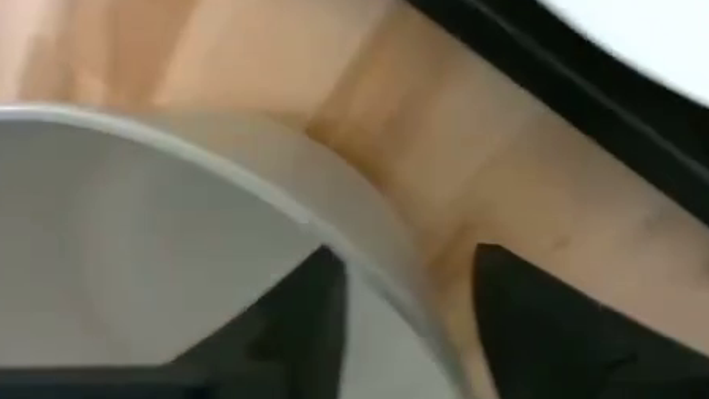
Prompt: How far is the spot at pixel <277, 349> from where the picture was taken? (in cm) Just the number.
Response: 6.4

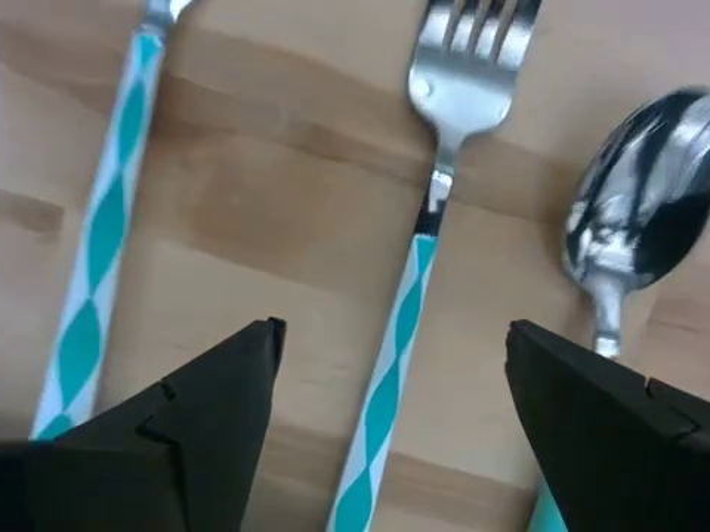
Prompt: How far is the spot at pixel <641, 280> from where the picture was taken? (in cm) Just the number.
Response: 13.4

